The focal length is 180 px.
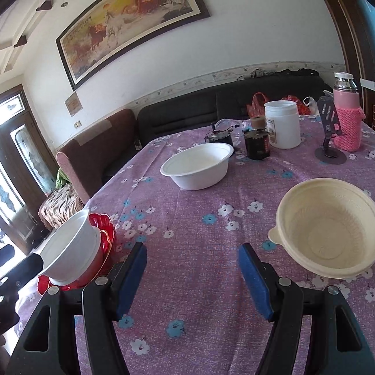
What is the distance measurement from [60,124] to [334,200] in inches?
130.24

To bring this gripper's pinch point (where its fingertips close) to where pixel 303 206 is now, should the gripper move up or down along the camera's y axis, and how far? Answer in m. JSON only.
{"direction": "up", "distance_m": 0.021}

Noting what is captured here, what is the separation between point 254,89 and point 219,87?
1.018 feet

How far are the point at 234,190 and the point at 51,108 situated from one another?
323.4 cm

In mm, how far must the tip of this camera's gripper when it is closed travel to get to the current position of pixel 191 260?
116

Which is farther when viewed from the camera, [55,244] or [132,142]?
[132,142]

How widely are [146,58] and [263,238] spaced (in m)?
1.95

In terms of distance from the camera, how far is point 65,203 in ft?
5.44

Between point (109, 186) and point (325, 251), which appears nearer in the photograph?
point (325, 251)

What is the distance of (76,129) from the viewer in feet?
7.33

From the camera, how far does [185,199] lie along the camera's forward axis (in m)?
0.34

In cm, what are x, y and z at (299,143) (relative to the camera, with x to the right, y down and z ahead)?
(28.1, -11.6, 37.2)

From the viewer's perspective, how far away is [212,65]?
1368 mm

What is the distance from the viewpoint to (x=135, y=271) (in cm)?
9.0

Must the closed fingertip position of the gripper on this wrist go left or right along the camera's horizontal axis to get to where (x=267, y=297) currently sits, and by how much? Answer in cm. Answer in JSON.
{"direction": "right", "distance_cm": 3.3}

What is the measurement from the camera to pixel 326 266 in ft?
0.48

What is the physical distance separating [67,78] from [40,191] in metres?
1.92

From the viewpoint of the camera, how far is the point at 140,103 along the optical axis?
1782 mm

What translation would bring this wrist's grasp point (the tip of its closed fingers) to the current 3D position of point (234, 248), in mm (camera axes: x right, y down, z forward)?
(58, 35, 90)

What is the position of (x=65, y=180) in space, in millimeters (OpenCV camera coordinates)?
(-1891, -145, 2264)

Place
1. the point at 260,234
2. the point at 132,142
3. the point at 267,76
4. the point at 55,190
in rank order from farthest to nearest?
the point at 55,190, the point at 132,142, the point at 267,76, the point at 260,234

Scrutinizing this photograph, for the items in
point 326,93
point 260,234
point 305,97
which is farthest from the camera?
point 305,97

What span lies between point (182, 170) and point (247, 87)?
4.089 ft

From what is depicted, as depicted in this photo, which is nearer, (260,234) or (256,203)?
(260,234)

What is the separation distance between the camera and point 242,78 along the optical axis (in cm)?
135.5

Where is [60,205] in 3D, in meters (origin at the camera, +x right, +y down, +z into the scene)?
(-1.510, 0.185, 1.690)

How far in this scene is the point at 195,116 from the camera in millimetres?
1465
